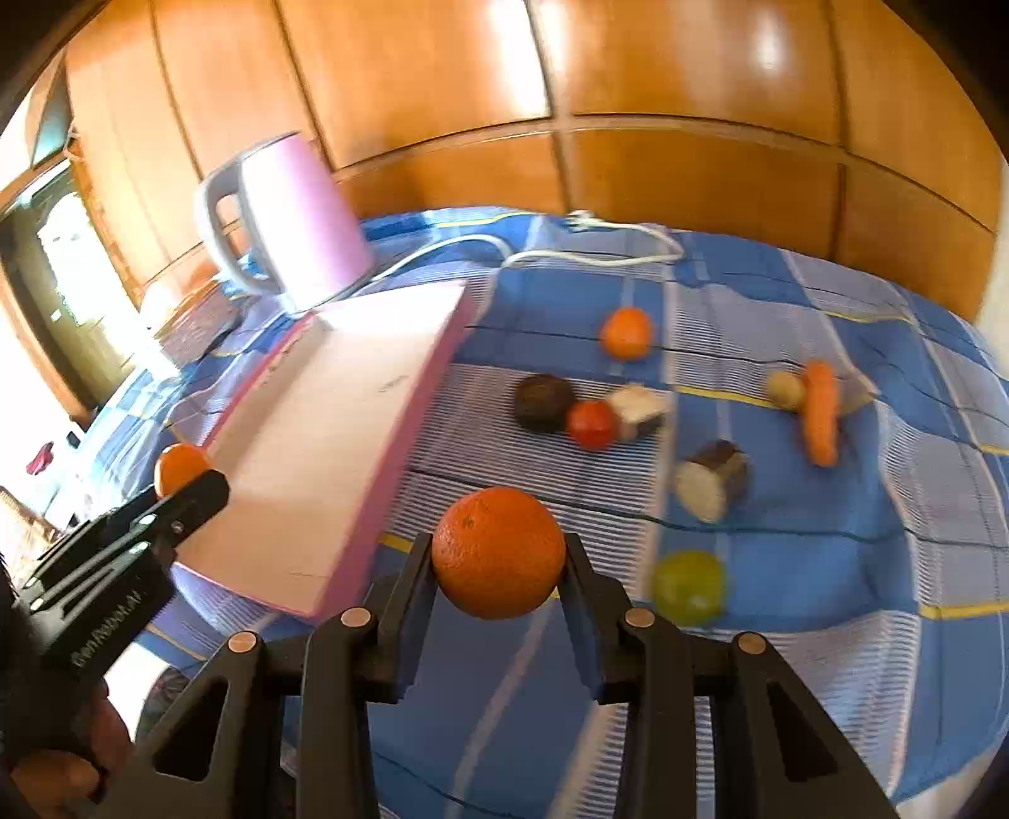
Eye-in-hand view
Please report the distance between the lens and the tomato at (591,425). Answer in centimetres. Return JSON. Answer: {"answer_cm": 20.4}
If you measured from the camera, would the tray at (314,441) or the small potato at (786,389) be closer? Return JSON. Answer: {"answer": "small potato"}
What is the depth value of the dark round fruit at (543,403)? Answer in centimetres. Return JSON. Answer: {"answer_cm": 22.3}
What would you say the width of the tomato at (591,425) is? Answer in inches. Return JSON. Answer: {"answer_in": 1.2}
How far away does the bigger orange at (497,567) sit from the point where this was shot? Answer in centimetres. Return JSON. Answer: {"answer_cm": 9.3}
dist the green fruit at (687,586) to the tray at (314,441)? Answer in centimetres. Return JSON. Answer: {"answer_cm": 25.3}
